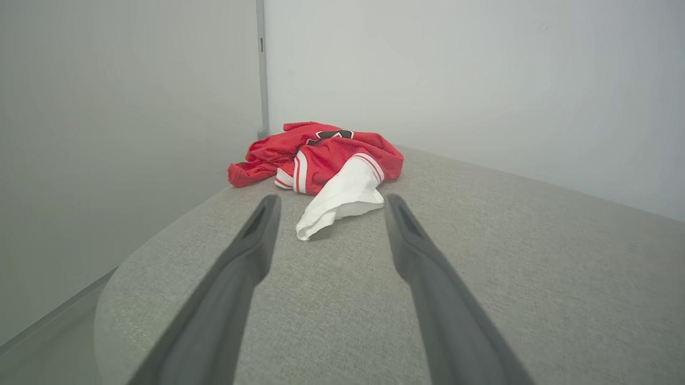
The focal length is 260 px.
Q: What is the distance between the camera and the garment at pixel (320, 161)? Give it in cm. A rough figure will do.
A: 38 cm
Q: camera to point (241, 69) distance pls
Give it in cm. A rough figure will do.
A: 75 cm
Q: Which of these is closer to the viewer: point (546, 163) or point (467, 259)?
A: point (467, 259)
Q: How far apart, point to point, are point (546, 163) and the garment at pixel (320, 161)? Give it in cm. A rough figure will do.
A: 55 cm
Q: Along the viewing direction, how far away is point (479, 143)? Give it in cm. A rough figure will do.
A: 65 cm
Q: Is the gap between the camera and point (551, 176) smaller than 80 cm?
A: yes
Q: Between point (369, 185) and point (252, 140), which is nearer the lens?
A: point (369, 185)
